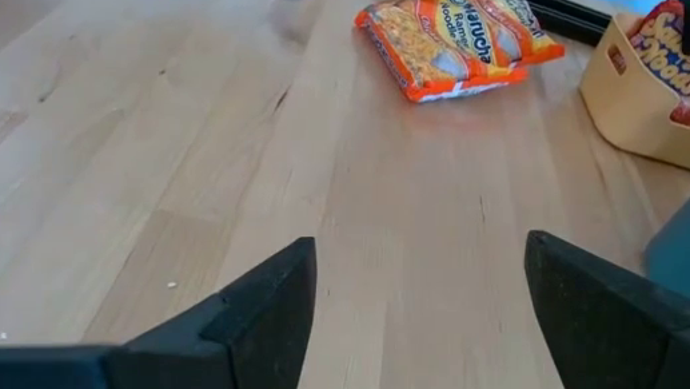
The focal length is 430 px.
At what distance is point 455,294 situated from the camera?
0.871 ft

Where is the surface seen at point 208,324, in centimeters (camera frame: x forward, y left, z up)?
(6.6, 2.0, -1.9)

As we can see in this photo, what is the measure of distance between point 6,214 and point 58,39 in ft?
0.504

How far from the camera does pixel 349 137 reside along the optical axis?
33.1 centimetres

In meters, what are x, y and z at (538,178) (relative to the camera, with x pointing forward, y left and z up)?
(0.356, -0.162, 0.013)

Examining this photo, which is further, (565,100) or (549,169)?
(565,100)

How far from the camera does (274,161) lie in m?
0.298

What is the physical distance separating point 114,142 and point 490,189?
0.263 metres

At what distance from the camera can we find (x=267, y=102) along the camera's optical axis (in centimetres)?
33.4

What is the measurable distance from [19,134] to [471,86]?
33.1 cm

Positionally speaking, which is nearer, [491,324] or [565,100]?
[491,324]

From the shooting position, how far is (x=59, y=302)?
211mm

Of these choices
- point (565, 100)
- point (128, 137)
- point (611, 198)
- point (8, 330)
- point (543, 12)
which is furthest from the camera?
point (543, 12)

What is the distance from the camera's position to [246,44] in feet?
1.221

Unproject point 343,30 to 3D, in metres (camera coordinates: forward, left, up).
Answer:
(0.426, 0.001, 0.160)

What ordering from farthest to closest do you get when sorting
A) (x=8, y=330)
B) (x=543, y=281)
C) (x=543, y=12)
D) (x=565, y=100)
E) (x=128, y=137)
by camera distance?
(x=543, y=12) > (x=565, y=100) > (x=128, y=137) > (x=8, y=330) > (x=543, y=281)

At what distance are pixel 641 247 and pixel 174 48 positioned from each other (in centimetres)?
40.1

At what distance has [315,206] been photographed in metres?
0.283

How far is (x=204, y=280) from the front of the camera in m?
0.235

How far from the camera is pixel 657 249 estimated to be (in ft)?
1.007

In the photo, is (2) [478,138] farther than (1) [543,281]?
Yes

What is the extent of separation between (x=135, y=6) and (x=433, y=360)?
35.6 centimetres

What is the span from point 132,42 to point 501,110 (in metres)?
0.319
